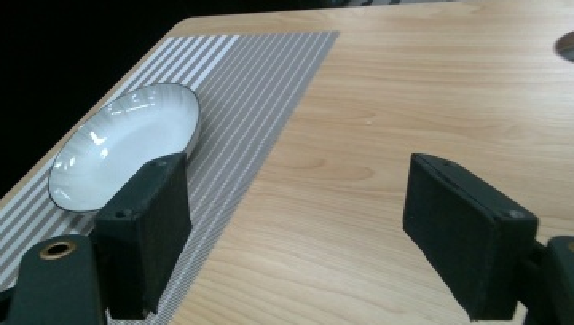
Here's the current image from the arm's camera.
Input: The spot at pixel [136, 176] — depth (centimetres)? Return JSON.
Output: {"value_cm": 8.3}
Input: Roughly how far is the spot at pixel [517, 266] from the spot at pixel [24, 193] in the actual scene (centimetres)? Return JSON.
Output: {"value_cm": 49.1}
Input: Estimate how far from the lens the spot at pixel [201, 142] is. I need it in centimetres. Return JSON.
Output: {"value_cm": 36.0}
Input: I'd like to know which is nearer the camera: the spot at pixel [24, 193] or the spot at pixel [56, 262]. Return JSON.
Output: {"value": "spot at pixel [56, 262]"}
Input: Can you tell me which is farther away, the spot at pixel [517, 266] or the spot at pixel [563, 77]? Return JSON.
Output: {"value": "spot at pixel [563, 77]"}
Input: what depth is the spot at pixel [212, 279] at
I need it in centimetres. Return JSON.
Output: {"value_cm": 25.7}
